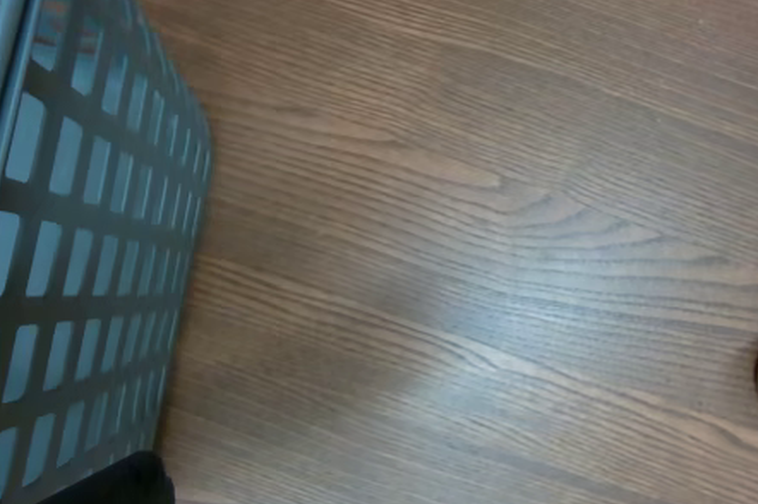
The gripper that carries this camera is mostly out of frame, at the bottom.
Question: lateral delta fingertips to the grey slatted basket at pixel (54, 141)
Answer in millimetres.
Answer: Left by 121 millimetres

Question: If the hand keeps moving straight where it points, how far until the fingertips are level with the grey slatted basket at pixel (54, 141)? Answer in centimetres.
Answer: About 10.4 centimetres

